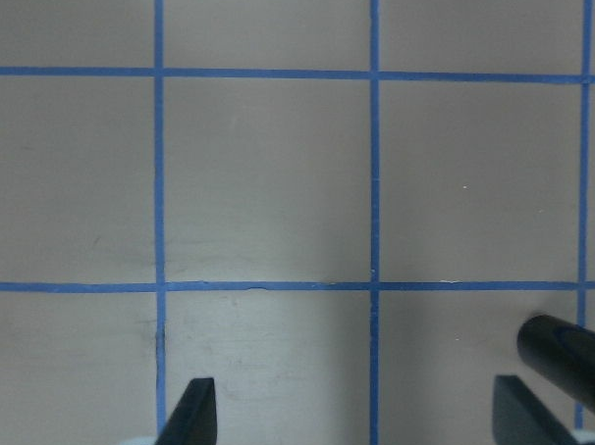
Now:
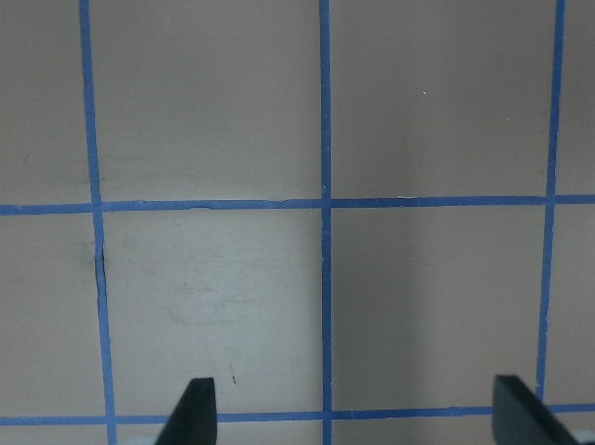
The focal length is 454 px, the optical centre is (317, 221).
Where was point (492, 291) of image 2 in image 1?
[529, 371]
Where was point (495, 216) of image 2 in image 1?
[531, 299]
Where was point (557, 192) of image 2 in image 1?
[588, 278]
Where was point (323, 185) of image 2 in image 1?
[372, 269]
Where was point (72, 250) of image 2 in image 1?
[135, 327]
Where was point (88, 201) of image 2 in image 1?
[153, 281]
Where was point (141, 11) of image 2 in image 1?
[212, 111]
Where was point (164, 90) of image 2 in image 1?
[229, 181]
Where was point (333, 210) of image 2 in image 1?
[381, 292]
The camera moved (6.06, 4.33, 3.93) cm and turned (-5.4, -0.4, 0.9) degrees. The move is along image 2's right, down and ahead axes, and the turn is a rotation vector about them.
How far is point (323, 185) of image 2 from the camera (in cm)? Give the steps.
Same point in image 1: (372, 269)
Lens distortion: small
Corrected for the turn = (372, 269) rotated by (5.4, 0.4, -0.9) degrees = (375, 225)
Shift in x = 375 - 323 = 52 px
Pixels from centre = 375 - 317 = 58 px
Depth = (focal length * move right - pixels from centre * move ahead) / shift = (454 * 6.06 - 58 * 3.93) / 52 = (2751.24 - 227.94) / 52 = 2523.3 / 52 = 48.5 cm
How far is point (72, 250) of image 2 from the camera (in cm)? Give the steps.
Same point in image 1: (135, 327)
Lens distortion: small
Corrected for the turn = (135, 327) rotated by (5.4, 0.4, -0.9) degrees = (143, 285)
Shift in x = 143 - 72 = 71 px
Pixels from centre = 143 - 317 = -174 px
Depth = (focal length * move right - pixels from centre * move ahead) / shift = (454 * 6.06 - (-174) * 3.93) / 71 = (2751.24 - (-683.82)) / 71 = 3435.06 / 71 = 48.4 cm
